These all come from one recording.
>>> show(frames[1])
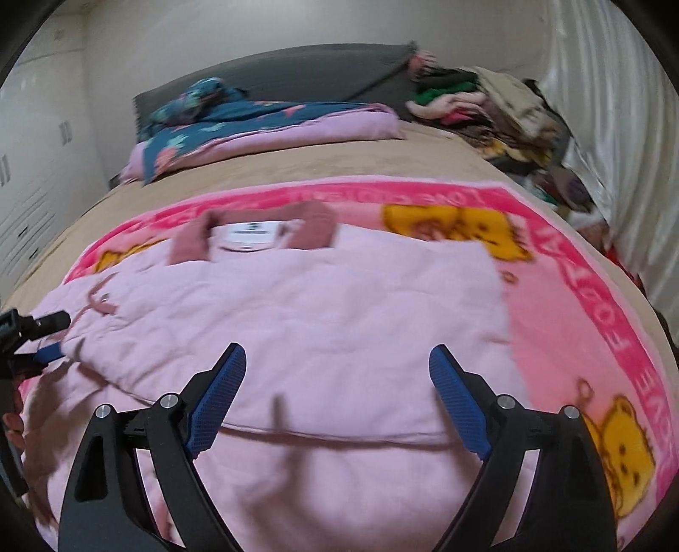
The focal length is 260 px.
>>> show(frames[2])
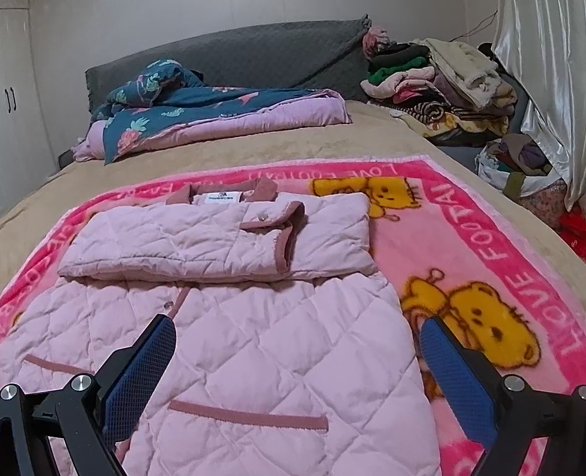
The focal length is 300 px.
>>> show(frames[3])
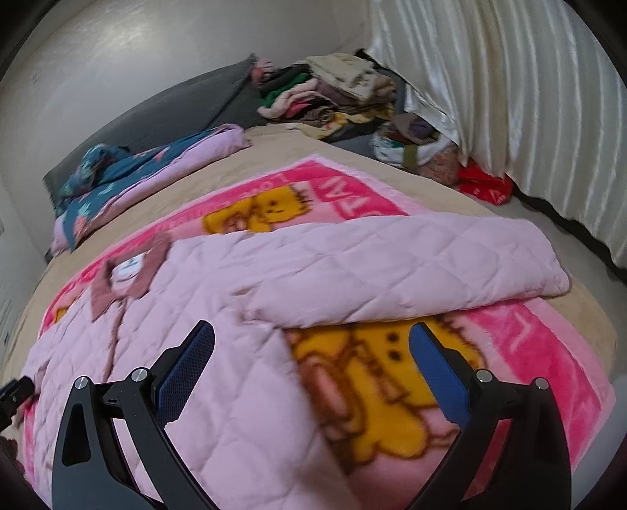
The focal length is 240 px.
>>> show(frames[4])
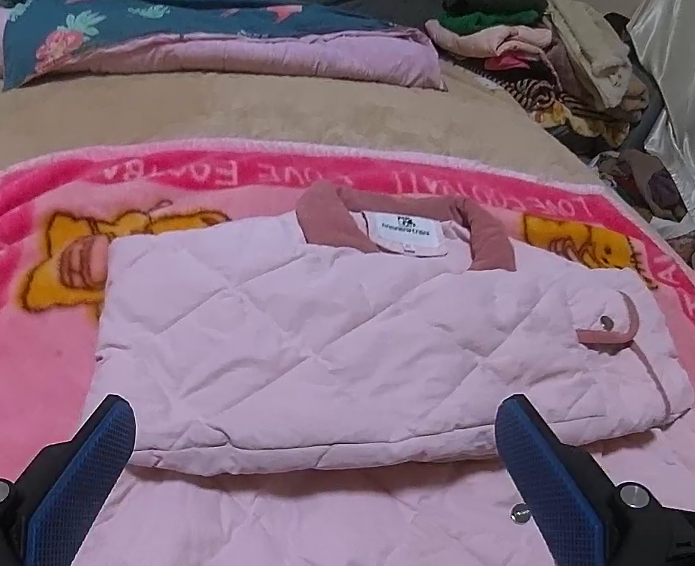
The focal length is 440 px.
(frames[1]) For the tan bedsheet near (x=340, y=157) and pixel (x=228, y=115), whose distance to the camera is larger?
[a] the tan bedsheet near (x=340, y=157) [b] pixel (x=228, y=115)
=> [b]
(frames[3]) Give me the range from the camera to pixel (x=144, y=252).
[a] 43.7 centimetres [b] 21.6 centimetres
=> [a]
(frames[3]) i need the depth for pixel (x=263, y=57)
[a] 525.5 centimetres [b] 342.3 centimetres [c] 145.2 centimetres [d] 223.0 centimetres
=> [c]
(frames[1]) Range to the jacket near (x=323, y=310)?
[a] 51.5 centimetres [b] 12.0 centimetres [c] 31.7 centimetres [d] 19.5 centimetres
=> [d]
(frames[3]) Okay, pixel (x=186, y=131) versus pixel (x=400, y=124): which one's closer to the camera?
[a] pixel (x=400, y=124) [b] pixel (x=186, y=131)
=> [a]
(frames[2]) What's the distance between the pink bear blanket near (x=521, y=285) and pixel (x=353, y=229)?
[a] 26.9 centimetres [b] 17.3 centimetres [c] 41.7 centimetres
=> [a]
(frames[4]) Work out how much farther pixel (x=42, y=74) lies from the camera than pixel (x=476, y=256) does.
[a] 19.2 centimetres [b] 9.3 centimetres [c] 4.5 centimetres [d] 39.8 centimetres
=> [d]
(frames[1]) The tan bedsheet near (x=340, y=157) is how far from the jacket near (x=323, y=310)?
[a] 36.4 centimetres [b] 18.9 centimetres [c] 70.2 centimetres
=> [c]
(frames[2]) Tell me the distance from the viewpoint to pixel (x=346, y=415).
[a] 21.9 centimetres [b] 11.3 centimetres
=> [a]
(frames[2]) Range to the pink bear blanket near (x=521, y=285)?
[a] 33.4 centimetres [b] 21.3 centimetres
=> [a]
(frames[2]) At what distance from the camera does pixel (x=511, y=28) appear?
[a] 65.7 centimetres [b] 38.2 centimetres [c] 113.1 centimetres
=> [c]
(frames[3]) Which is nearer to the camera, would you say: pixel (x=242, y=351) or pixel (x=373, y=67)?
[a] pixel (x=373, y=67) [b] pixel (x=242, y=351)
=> [b]
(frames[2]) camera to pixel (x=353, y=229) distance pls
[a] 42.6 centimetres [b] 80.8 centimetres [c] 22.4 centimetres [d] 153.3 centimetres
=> [a]
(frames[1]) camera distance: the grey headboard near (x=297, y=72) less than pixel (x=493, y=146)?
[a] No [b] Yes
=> [a]
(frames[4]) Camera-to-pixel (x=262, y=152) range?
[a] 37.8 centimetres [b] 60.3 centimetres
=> [b]
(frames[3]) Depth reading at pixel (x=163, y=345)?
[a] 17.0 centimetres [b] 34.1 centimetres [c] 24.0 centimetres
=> [c]
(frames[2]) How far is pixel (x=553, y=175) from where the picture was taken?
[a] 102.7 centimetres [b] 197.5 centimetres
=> [a]
